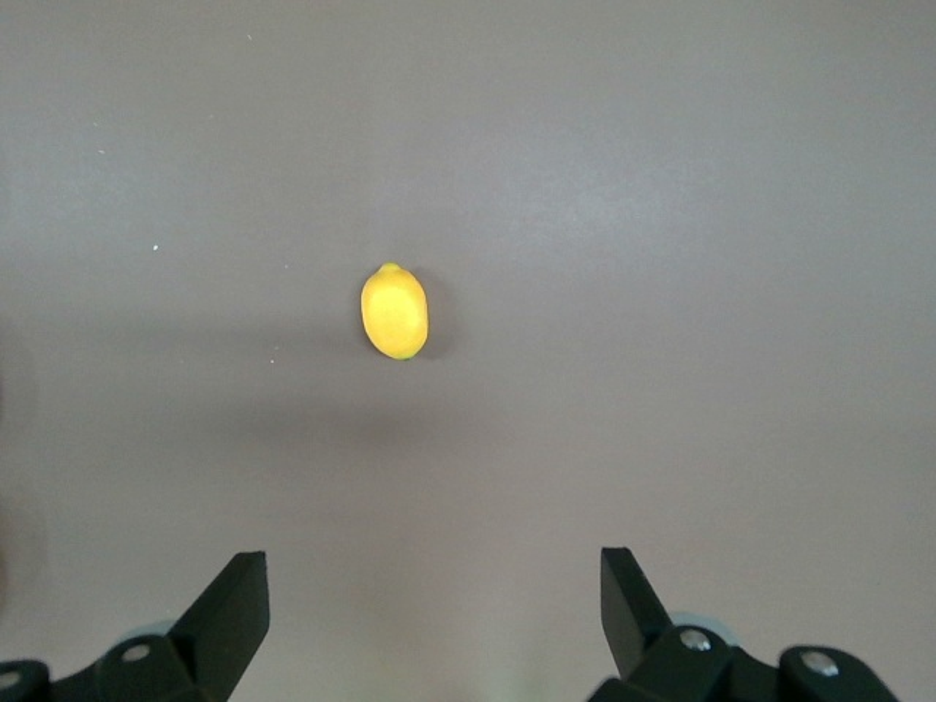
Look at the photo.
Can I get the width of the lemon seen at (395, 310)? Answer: 5.9 centimetres
